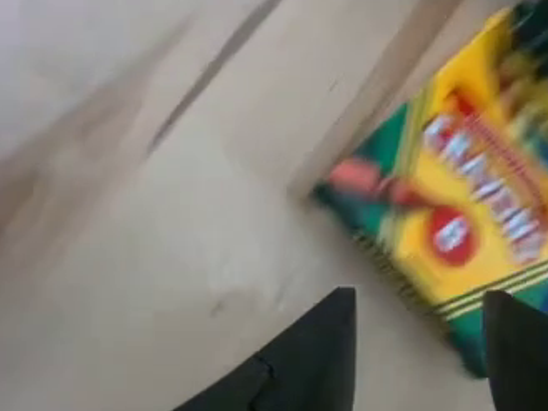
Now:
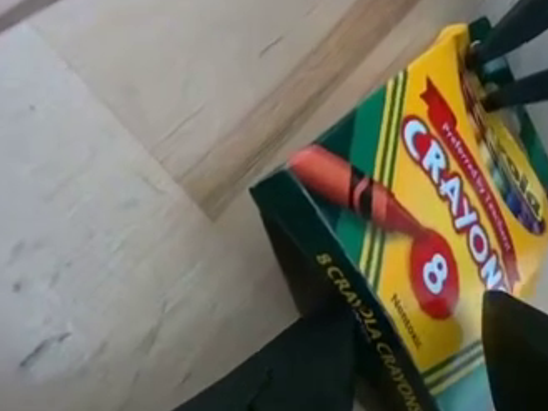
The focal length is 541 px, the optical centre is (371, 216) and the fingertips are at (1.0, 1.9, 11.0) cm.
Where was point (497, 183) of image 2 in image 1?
[531, 150]
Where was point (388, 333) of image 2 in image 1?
[408, 283]
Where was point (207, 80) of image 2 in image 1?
[296, 120]
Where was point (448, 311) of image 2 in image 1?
[464, 262]
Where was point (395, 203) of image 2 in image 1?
[415, 189]
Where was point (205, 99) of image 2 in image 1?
[297, 132]
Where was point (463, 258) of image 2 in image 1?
[482, 220]
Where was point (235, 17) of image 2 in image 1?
[307, 73]
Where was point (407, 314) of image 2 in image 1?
[426, 266]
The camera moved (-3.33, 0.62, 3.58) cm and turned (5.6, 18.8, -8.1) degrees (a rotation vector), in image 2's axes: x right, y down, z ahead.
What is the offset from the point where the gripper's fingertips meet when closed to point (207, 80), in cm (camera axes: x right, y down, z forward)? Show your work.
Match in image 1: (296, 120)
Lens distortion: small
Corrected for the turn = (296, 120) rotated by (-5.6, -18.8, 8.1) degrees = (115, 143)
Disparity in x = 115 − 207 = -92 px
Pixels from centre = 115 − 371 = -256 px
Depth = (focal length × move right − pixels from centre × move ahead) ÷ disparity = (541 × (-3.33) − (-256) × 3.58) ÷ (-92) = (-1801.53 − (-916.48)) ÷ (-92) = -885.05 ÷ (-92) = 9.6 cm
Right of the camera = (x − centre x) × depth ÷ focal length = (207 − 371) × 9.6 ÷ 541 = -2.9 cm
Down from the camera = (y − centre y) × depth ÷ focal length = (80 − 216) × 9.6 ÷ 541 = -2.4 cm
From the fingertips = (right, down, depth) − fingertips = (-2.9, -2.4, 9.6) − (1.0, 1.9, 11.0) = (-3.9, -4.3, -1.4) cm
Between the fingers? no
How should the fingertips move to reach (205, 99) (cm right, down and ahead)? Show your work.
Match in image 1: (297, 132)
Lens distortion: small
Corrected for the turn = (297, 132) rotated by (-5.6, -18.8, 8.1) degrees = (114, 156)
Disparity in x = 114 − 205 = -91 px
Pixels from centre = 114 − 371 = -257 px
Depth = (focal length × move right − pixels from centre × move ahead) ÷ disparity = (541 × (-3.33) − (-257) × 3.58) ÷ (-91) = (-1801.53 − (-920.06)) ÷ (-91) = -881.47 ÷ (-91) = 9.7 cm
Right of the camera = (x − centre x) × depth ÷ focal length = (205 − 371) × 9.7 ÷ 541 = -3.0 cm
Down from the camera = (y − centre y) × depth ÷ focal length = (99 − 216) × 9.7 ÷ 541 = -2.1 cm
From the fingertips = (right, down, depth) − fingertips = (-3.0, -2.1, 9.7) − (1.0, 1.9, 11.0) = (-4.0, -4.0, -1.3) cm
Between the fingers? no
